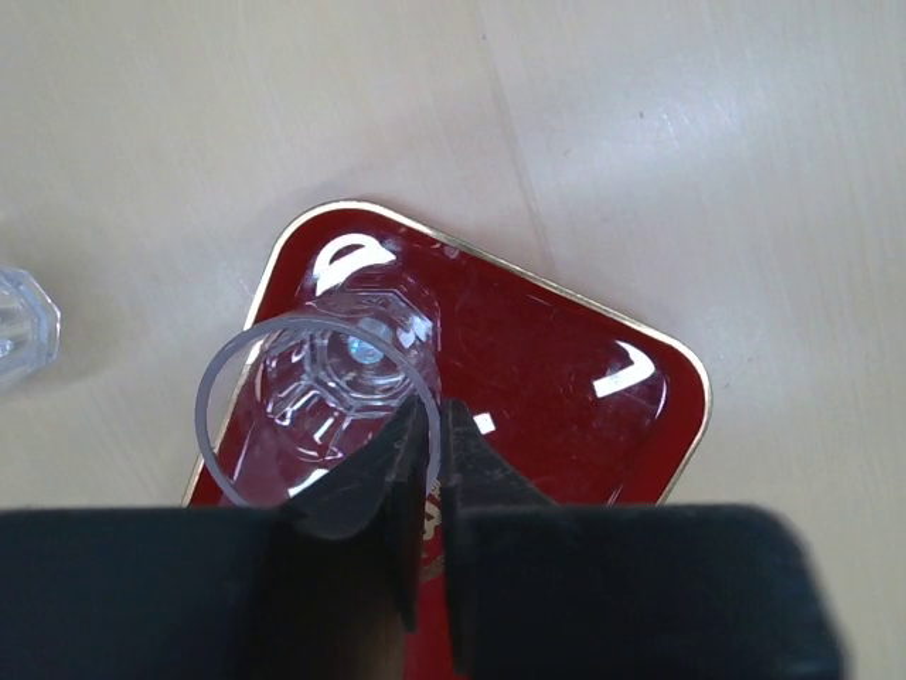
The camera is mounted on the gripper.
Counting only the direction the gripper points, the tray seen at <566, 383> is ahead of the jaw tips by 4.3 cm.
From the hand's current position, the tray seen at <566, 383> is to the right.
